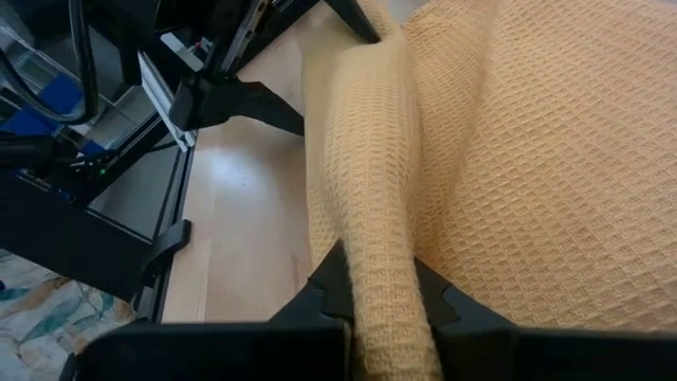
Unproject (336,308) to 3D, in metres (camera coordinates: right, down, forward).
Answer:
(0.000, 0.021, 0.063)

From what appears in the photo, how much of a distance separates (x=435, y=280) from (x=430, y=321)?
0.052 feet

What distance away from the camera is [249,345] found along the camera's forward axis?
0.035 meters

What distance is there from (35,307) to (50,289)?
0.082m

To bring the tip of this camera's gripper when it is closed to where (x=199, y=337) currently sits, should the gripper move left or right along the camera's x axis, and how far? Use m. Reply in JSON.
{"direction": "left", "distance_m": 0.025}

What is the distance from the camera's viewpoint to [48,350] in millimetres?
1399

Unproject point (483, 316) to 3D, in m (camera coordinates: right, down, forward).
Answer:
(0.026, 0.022, 0.061)

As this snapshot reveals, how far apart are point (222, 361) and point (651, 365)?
0.148ft

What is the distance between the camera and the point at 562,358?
0.117 ft

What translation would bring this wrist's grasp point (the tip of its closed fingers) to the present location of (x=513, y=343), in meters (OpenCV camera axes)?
(0.009, -0.002, -0.072)

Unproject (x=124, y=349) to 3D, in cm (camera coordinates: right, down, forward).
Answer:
(-2.2, 1.6, 3.5)

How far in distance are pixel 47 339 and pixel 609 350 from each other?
1.944 meters

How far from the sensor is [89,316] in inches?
60.88

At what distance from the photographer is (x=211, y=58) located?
244mm

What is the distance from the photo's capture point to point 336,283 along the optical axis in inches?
2.88

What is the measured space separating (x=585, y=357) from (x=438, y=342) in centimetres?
2.4

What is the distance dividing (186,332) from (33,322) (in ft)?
6.309

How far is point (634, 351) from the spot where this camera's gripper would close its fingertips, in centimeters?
7.6

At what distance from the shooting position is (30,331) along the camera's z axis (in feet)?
4.543

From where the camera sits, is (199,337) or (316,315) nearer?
(199,337)

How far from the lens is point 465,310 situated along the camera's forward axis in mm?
63

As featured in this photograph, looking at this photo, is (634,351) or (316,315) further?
(316,315)

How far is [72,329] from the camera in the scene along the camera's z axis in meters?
1.484
